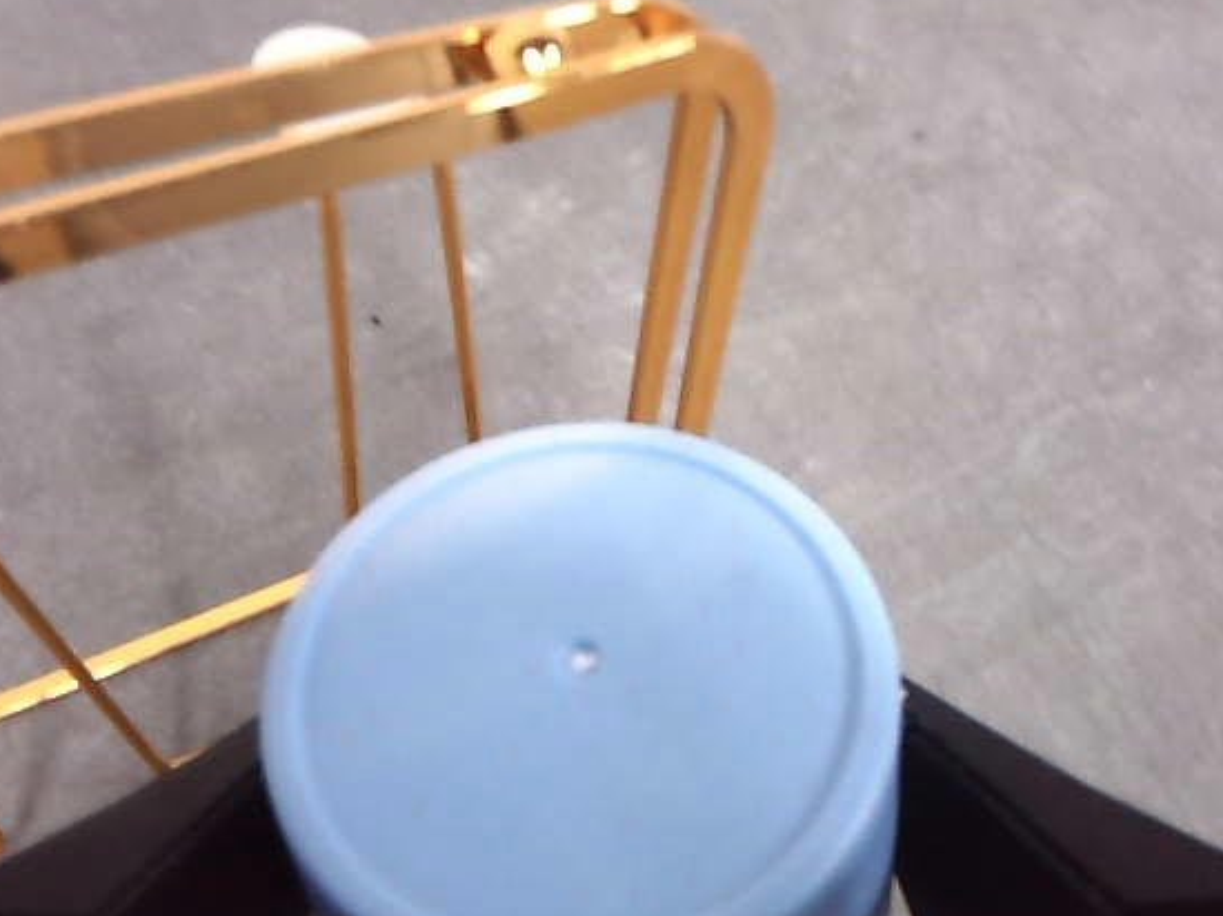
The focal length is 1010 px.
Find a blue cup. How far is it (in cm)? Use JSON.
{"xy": [581, 692], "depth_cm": 8.9}
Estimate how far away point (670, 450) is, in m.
0.106
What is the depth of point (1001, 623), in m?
0.277
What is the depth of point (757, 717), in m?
0.088
